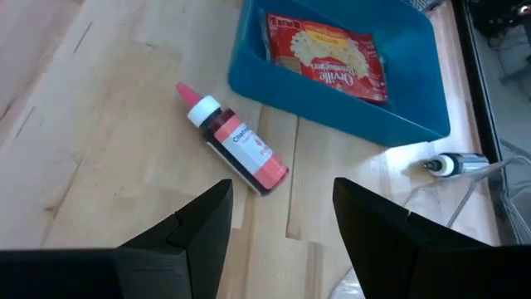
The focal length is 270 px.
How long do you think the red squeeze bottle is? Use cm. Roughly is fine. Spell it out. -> Twelve centimetres
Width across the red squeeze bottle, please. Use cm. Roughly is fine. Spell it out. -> Three centimetres
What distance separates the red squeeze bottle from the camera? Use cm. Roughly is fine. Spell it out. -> Twenty-two centimetres
